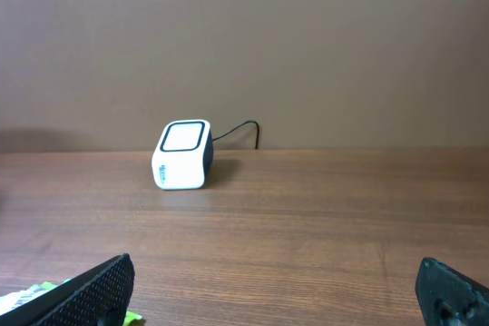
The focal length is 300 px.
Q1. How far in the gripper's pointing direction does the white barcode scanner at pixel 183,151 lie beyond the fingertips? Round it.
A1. 39 centimetres.

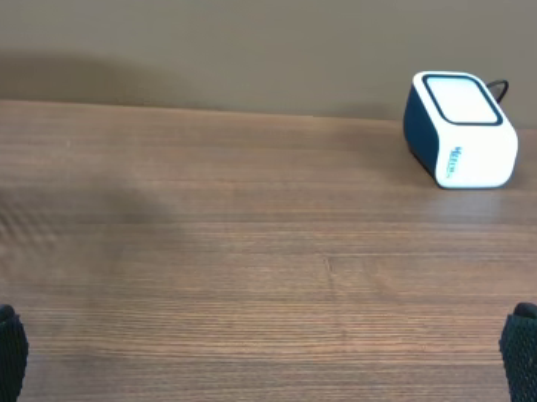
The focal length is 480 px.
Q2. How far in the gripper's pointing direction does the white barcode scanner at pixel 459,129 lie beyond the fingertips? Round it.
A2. 37 centimetres.

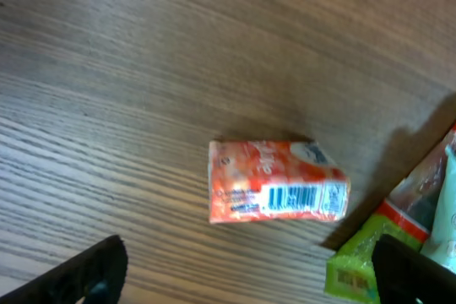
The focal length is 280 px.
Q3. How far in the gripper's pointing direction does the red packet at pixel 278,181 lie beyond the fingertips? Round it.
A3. 4 centimetres.

